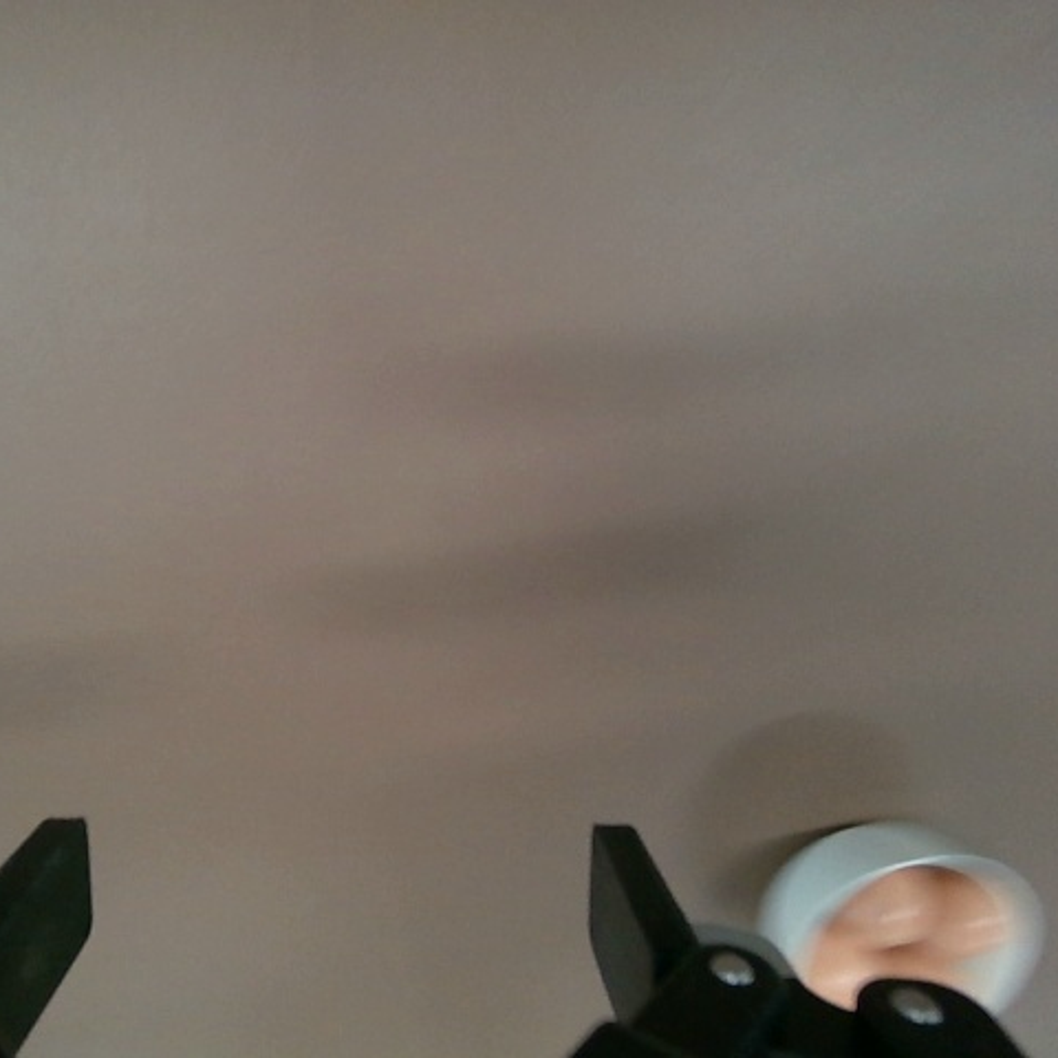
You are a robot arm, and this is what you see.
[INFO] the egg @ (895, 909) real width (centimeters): 3.1
